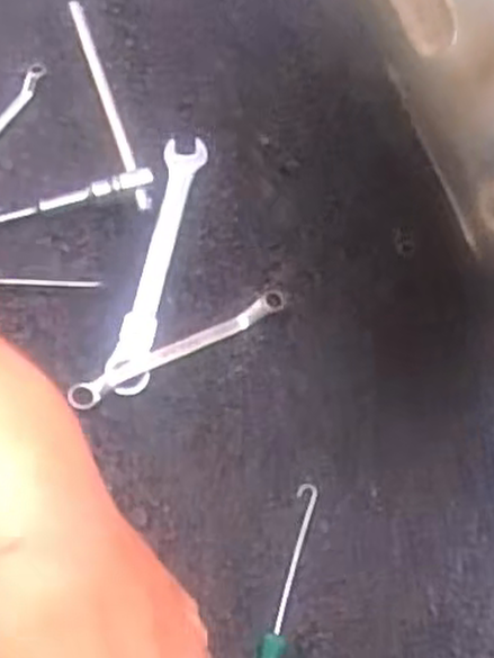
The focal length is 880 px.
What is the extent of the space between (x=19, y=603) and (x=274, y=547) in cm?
45.6

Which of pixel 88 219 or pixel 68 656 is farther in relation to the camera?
pixel 88 219

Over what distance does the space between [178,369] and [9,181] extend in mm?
241

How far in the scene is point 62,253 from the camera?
27.67 inches

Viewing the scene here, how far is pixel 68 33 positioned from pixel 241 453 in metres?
0.43

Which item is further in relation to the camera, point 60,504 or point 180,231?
point 180,231

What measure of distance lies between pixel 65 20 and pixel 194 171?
21.1cm

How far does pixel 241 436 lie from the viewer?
67.9 centimetres

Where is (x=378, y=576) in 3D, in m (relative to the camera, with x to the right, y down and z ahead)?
(0.094, 0.179, 0.645)

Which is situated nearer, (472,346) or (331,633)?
(331,633)

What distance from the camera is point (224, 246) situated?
72.5cm

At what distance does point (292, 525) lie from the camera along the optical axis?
2.127ft

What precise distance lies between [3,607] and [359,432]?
51.3 cm

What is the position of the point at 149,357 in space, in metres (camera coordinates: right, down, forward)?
(-0.077, 0.022, 0.685)

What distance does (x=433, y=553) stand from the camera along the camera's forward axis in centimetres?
65.1

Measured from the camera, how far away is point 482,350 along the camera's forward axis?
2.283ft

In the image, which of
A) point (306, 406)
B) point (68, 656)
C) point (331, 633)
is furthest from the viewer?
point (306, 406)

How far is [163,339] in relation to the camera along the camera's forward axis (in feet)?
2.27

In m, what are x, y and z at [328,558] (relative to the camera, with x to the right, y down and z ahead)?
(0.058, 0.168, 0.648)

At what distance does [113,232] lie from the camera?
71.6 cm

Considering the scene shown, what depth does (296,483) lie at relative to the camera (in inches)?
26.38

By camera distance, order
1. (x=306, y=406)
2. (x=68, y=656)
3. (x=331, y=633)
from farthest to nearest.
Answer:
(x=306, y=406)
(x=331, y=633)
(x=68, y=656)

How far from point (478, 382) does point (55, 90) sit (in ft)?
1.45
